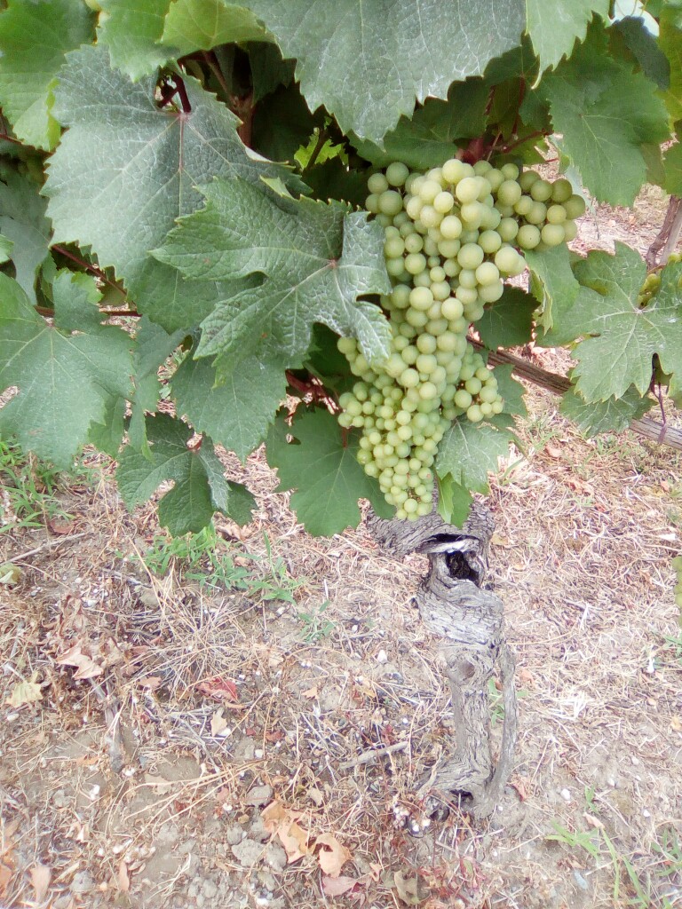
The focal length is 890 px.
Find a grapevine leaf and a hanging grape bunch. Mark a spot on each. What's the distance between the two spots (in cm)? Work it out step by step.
Grapevine leaf: at (138, 178), depth ≈ 50.0 cm
Hanging grape bunch: at (442, 308), depth ≈ 52.2 cm
Gap in the image plane ≈ 18.6 cm
Depth gap = 52.2 - 50.0 = 2.2 cm
Total distance = √(gap in the image plane² + depth gap²) = √(18.6² + 2.2²) = 18.7 cm
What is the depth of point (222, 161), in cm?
50.0
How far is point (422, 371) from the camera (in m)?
0.55
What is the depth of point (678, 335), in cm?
60.8
